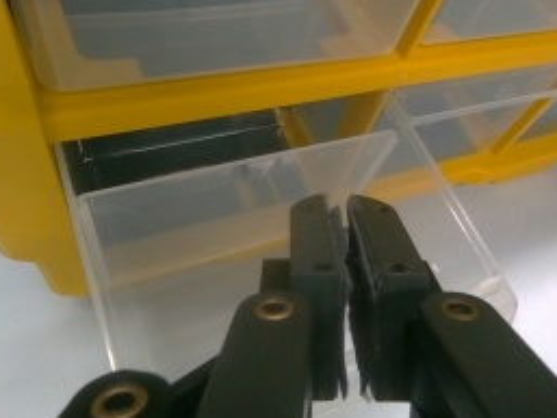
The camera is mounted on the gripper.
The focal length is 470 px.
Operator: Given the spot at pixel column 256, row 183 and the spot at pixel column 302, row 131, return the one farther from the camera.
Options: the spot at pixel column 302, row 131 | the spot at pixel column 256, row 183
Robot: the spot at pixel column 302, row 131
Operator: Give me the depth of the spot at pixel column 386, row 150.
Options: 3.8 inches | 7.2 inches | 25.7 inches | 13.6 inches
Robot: 7.2 inches
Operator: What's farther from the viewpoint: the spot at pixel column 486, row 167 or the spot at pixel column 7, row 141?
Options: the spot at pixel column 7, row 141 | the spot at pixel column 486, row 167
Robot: the spot at pixel column 486, row 167
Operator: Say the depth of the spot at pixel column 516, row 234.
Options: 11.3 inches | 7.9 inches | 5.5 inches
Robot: 11.3 inches
